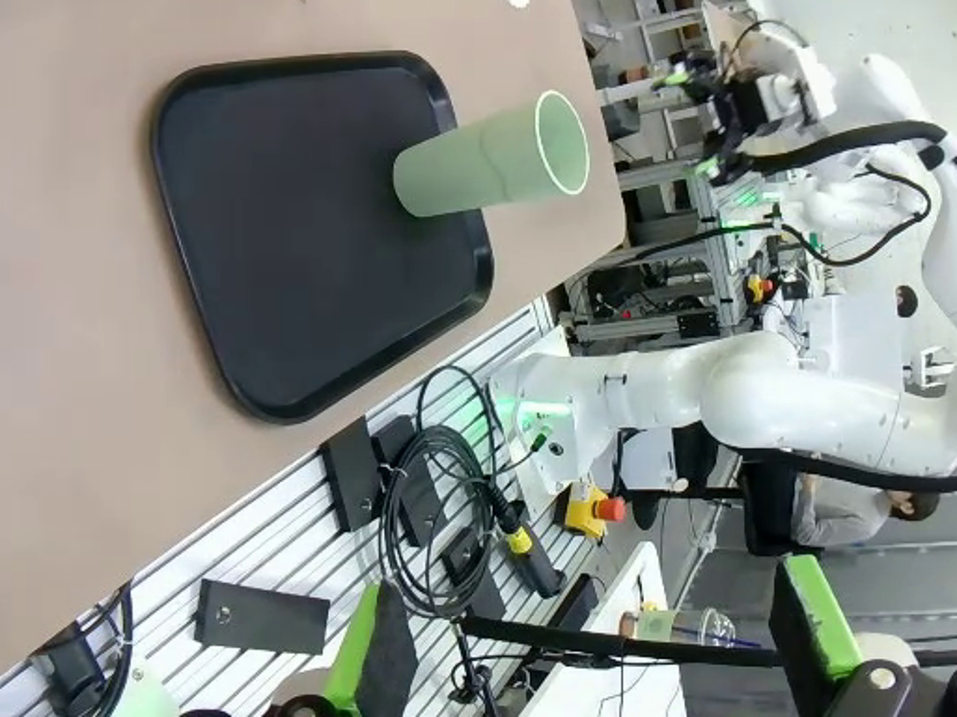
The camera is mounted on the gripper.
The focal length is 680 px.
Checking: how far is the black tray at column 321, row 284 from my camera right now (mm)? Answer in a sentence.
The black tray at column 321, row 284 lies at roughly 506 millimetres from the camera.

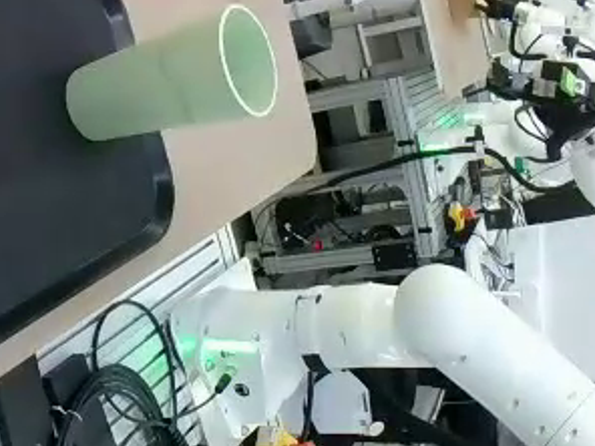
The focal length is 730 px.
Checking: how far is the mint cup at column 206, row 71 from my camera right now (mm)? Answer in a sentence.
The mint cup at column 206, row 71 lies at roughly 504 millimetres from the camera.

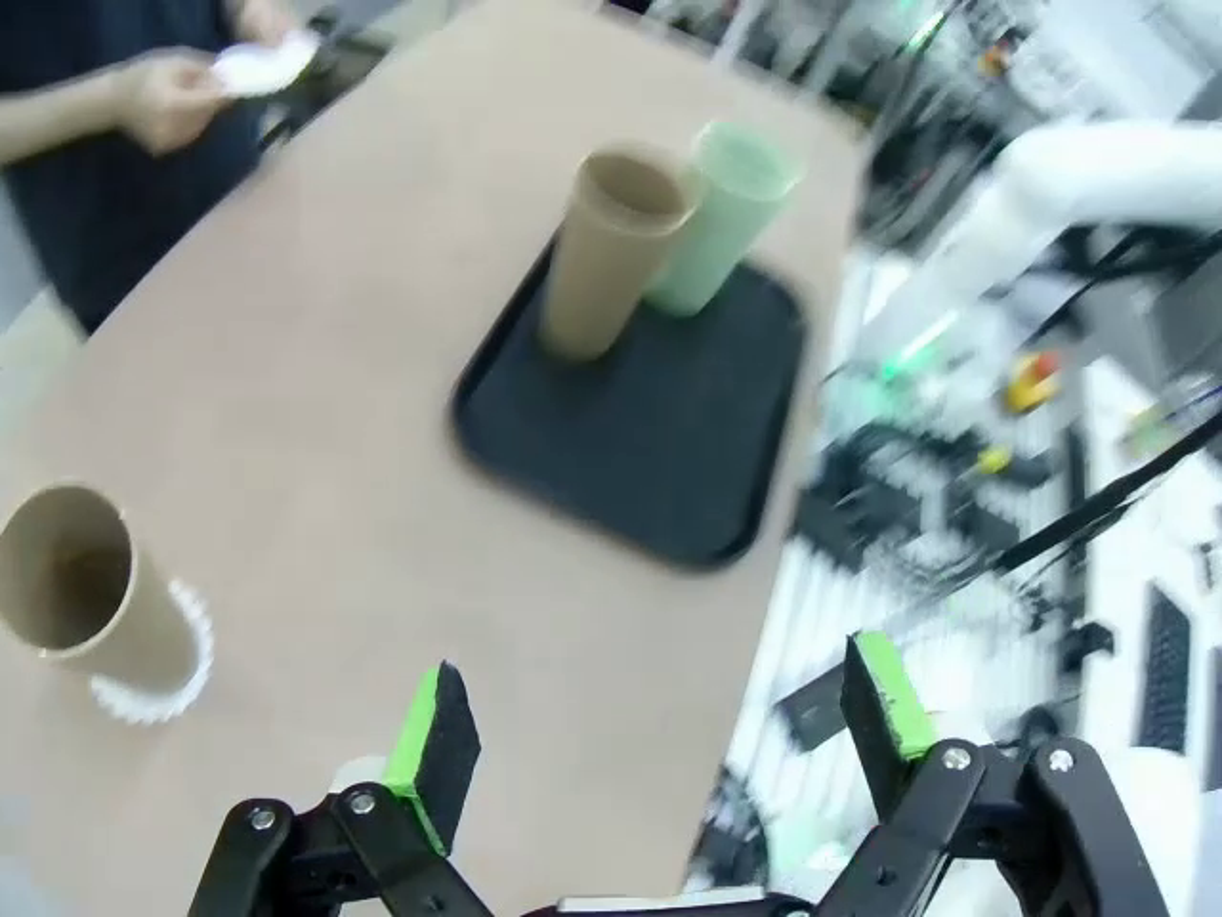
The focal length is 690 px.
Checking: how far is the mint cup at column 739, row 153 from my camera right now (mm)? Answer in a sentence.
The mint cup at column 739, row 153 lies at roughly 547 millimetres from the camera.

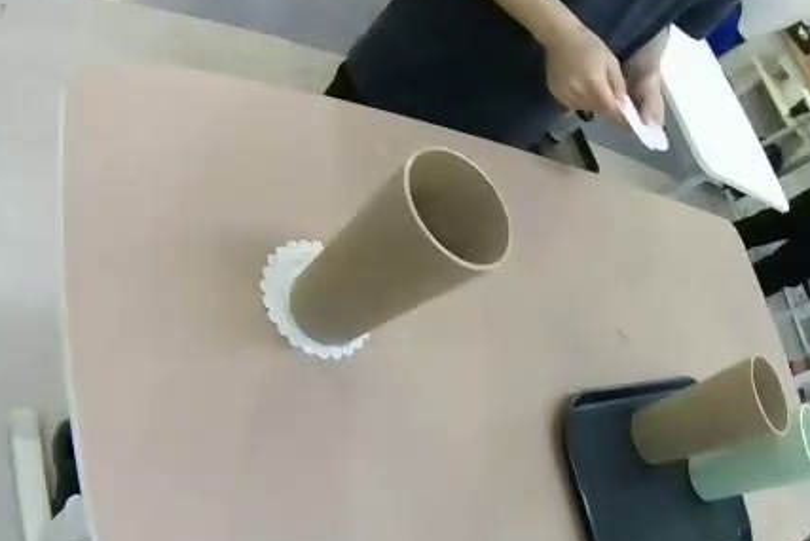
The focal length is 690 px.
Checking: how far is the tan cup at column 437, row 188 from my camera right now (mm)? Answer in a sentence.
The tan cup at column 437, row 188 lies at roughly 447 millimetres from the camera.

